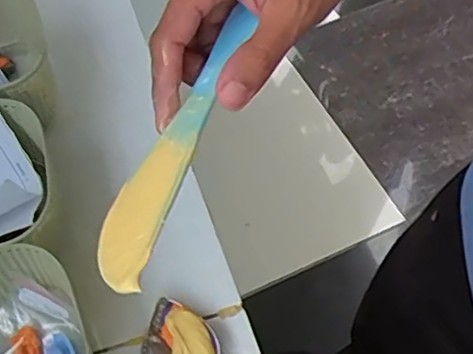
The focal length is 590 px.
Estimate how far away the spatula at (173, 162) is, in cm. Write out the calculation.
Endpoints: (236, 5), (109, 288)
Physical size ≈ 14.8 cm
Size in the image = √((236 − 109)² + (288 − 5)²) = 310 px
Depth = focal length × physical size / size in the image = 590 × 14.8 / 310 = 28.2 cm
